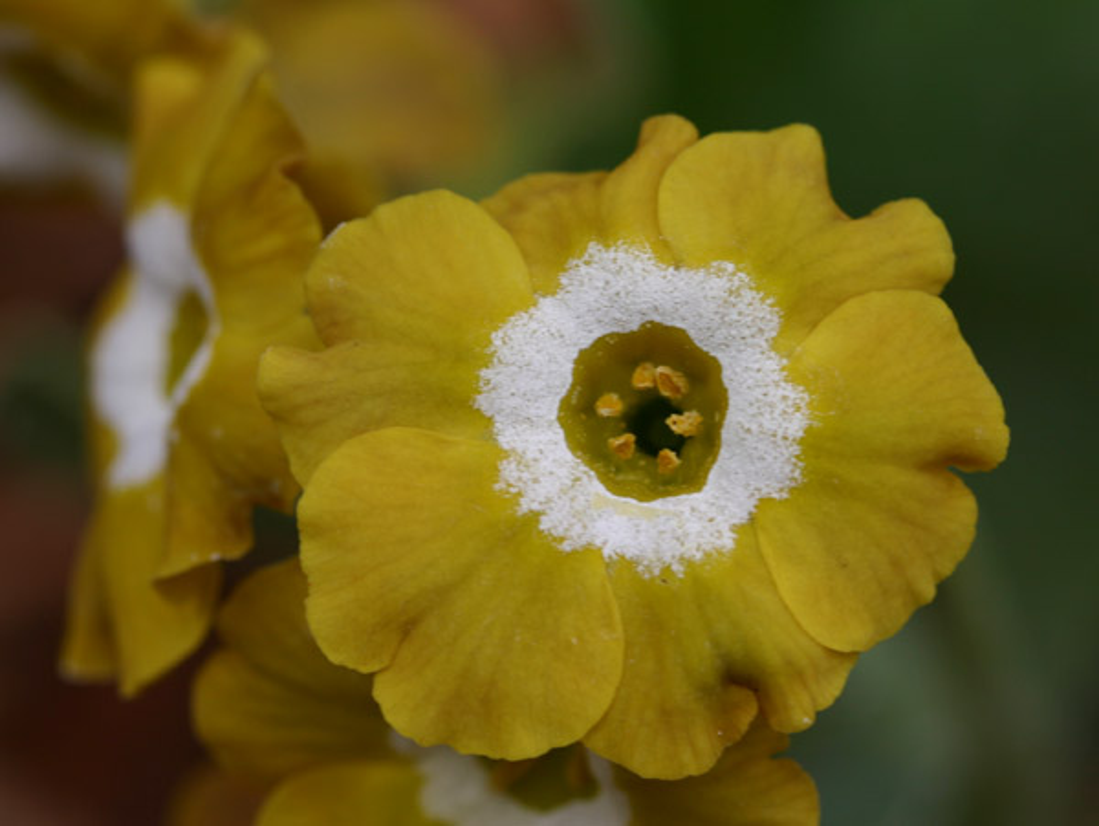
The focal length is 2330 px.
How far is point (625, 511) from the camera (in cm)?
7.9
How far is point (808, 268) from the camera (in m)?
0.08
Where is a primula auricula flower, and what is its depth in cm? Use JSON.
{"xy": [629, 447], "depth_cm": 8.1}
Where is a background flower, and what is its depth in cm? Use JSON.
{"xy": [187, 359], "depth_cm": 9.5}
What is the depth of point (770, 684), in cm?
7.6
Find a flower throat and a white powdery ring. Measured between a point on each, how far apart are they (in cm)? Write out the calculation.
Flower throat: pixel (645, 413), depth ≈ 8.3 cm
White powdery ring: pixel (550, 380), depth ≈ 8.0 cm
Difference in the image plane ≈ 0.4 cm
Depth difference = 8.3 − 8.0 = 0.3 cm
Distance = √(difference in the image plane² + depth difference²) = √(0.4² + 0.3²) = 0.5 cm
